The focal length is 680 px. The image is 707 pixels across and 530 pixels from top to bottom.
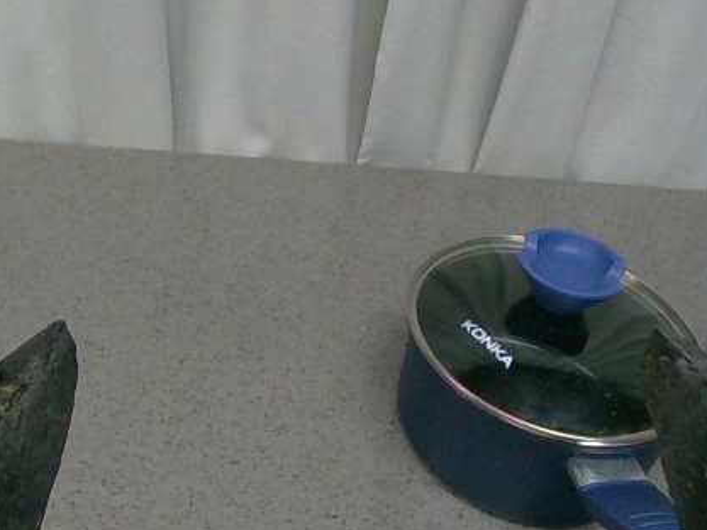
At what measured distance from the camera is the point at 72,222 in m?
0.588

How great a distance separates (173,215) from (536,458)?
1.280 ft

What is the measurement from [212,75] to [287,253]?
0.216 m

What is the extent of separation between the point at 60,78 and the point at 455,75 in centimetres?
40.1

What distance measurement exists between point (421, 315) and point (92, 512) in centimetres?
21.7

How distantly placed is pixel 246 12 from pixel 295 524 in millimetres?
461

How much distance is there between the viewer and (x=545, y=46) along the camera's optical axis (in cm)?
64.3

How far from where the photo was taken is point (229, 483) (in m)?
0.397

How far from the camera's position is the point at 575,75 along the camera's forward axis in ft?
2.191

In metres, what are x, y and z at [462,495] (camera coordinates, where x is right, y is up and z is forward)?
(0.062, -0.134, 0.411)

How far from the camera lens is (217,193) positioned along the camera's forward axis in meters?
0.653

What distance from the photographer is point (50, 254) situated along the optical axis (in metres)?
0.550

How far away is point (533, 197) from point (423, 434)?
0.375 m

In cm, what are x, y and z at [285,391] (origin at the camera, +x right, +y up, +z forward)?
(-4.6, -8.5, 46.0)

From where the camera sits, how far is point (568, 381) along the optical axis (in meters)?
0.379

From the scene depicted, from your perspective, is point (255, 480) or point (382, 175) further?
point (382, 175)

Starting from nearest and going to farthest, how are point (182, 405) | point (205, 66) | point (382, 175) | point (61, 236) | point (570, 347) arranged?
point (570, 347), point (182, 405), point (61, 236), point (205, 66), point (382, 175)

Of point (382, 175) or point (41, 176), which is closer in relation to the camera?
point (41, 176)

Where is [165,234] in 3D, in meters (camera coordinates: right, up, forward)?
(-0.167, 0.027, 0.589)

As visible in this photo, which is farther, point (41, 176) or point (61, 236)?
point (41, 176)

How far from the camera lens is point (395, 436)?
444 mm

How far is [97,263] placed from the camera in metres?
0.546

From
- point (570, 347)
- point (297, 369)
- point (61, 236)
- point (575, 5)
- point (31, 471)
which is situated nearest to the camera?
point (31, 471)
